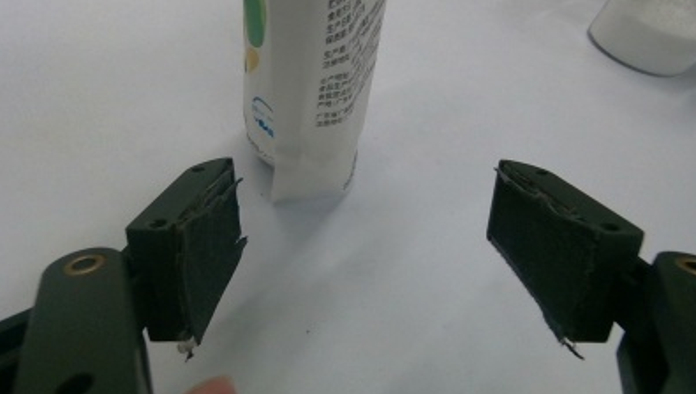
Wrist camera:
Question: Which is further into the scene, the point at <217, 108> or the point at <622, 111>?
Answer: The point at <622, 111>

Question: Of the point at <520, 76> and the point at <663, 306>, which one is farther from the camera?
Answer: The point at <520, 76>

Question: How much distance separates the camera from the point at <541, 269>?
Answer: 86 mm

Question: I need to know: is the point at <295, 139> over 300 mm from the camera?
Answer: No

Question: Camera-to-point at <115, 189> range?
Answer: 150 mm

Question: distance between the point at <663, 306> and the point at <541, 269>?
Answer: 26 mm

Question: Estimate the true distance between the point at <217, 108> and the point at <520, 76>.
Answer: 200 mm

